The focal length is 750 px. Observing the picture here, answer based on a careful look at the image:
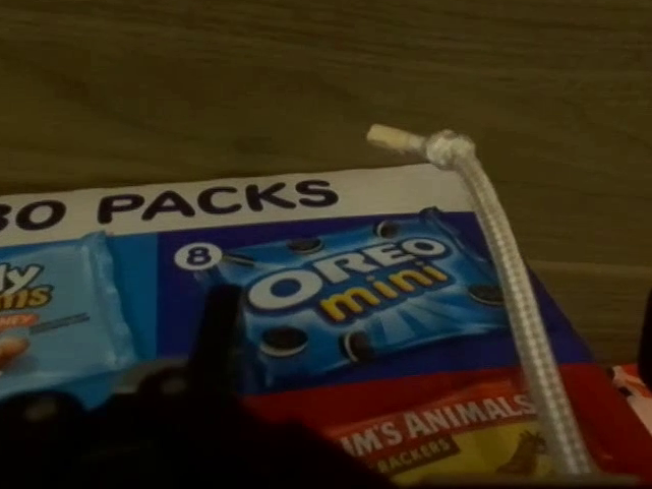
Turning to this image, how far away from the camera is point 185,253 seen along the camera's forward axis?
9.45 inches

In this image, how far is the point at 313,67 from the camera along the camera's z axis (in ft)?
0.876

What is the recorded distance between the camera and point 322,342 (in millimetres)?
205

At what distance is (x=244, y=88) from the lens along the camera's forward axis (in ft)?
0.879

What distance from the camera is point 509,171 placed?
0.307 m

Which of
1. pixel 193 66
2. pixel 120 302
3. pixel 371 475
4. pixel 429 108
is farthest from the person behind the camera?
pixel 429 108

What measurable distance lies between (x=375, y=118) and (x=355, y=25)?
0.038 metres

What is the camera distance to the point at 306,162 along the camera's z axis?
11.43 inches

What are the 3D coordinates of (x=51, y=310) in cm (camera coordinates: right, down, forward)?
(-8.0, 1.9, 21.7)

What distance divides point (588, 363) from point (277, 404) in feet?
0.277

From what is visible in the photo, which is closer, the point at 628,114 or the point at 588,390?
the point at 588,390

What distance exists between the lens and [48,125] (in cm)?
26.5

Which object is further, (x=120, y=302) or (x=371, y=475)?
(x=120, y=302)

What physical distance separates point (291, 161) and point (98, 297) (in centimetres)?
10.0

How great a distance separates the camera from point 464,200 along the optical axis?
275mm

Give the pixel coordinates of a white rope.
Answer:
(516, 277)

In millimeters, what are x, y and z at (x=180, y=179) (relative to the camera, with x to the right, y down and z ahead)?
(-56, -25, 287)

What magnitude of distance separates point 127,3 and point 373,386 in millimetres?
150
